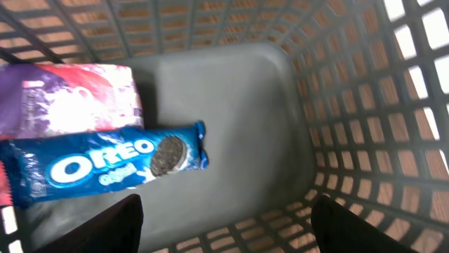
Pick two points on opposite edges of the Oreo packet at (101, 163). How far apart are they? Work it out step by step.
True span ≈ 5.6 cm
Endpoints: (98, 132), (105, 192)
Apparent span = sqrt((105 - 98)^2 + (192 - 132)^2) = 60 px
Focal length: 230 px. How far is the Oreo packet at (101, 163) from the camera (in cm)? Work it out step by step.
Depth = focal length * true span / apparent span = 230 * 5.6 / 60 = 21.5 cm
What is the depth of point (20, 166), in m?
0.186
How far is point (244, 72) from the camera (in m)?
0.323
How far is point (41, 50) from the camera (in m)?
0.217
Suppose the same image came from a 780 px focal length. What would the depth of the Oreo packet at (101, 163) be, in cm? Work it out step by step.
Depth = focal length * true span / apparent span = 780 * 5.6 / 60 = 72.8 cm
